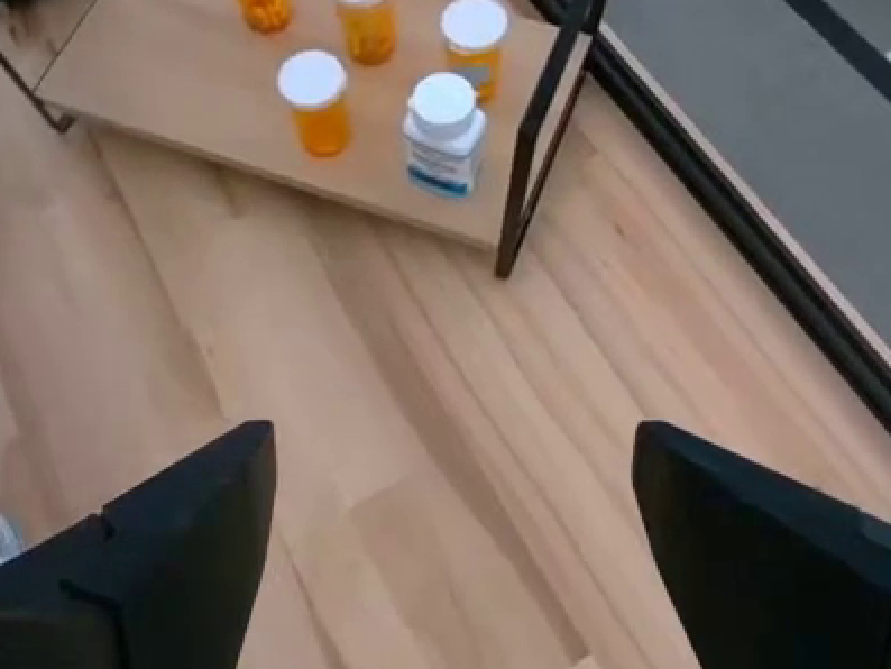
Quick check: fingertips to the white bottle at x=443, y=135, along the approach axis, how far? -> It's 37.2 cm.
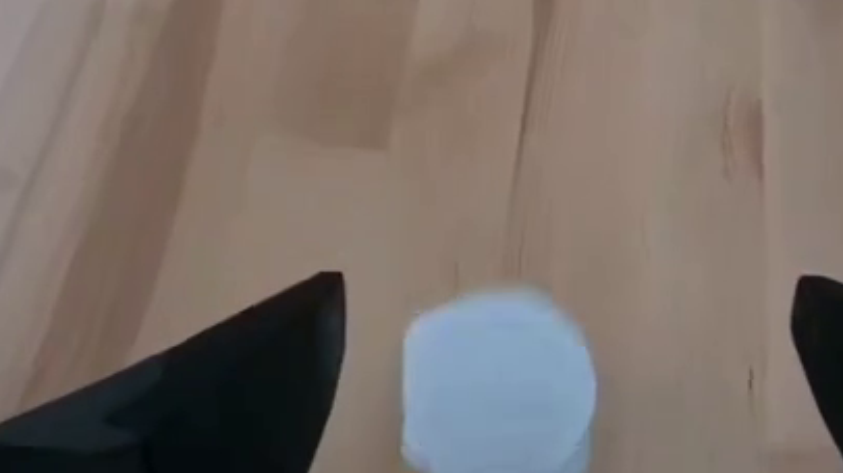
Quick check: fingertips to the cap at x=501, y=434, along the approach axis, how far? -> It's 1.1 cm.
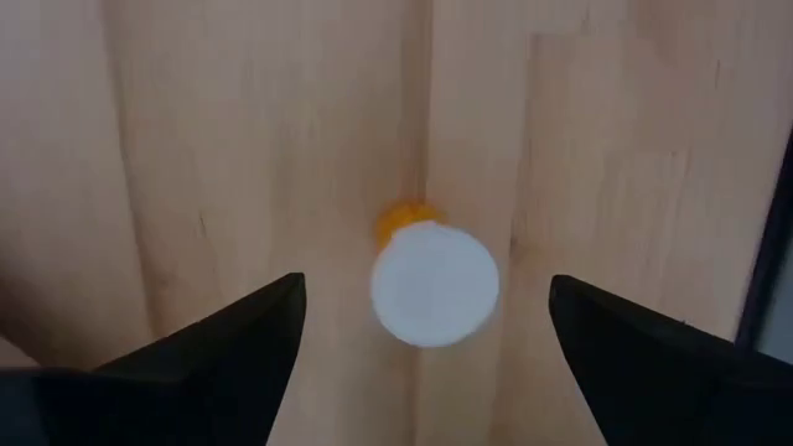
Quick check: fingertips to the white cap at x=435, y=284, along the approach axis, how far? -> It's 2.9 cm.
